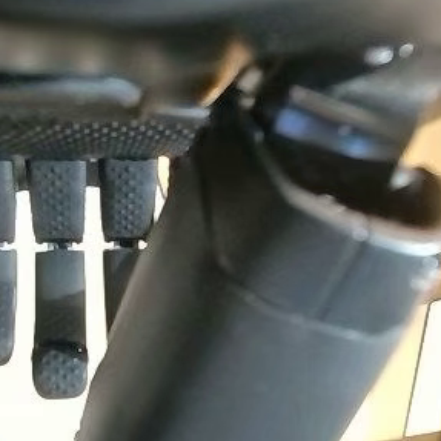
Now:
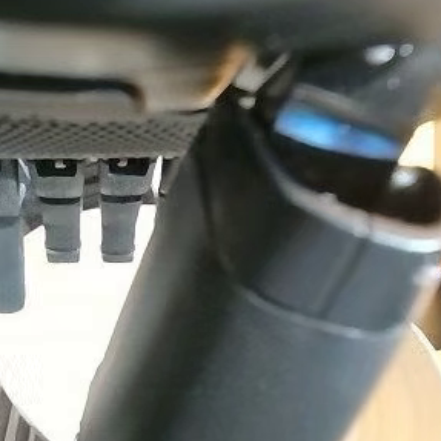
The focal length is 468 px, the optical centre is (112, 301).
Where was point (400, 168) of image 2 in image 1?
on the gripper
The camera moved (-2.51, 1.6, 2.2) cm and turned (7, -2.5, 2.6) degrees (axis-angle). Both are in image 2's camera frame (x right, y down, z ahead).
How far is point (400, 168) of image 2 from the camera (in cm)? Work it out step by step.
Match in image 1: it moves with the camera, so can't triangulate
Depth ~ 5.6 cm
